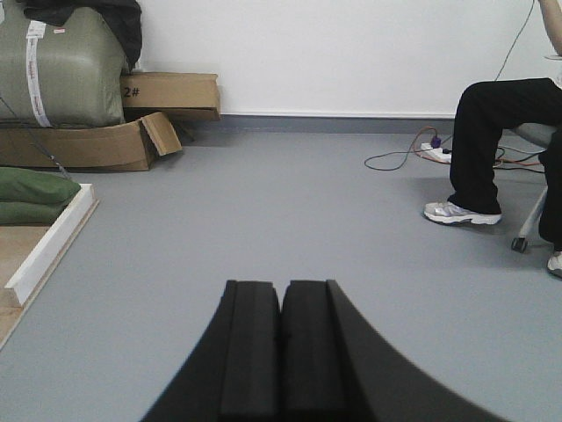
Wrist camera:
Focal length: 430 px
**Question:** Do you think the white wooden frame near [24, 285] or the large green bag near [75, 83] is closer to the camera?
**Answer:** white wooden frame

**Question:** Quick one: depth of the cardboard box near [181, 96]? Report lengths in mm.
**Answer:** 2309

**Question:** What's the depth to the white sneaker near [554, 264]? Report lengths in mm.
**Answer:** 1575

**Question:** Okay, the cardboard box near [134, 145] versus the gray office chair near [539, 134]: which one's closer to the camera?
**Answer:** gray office chair

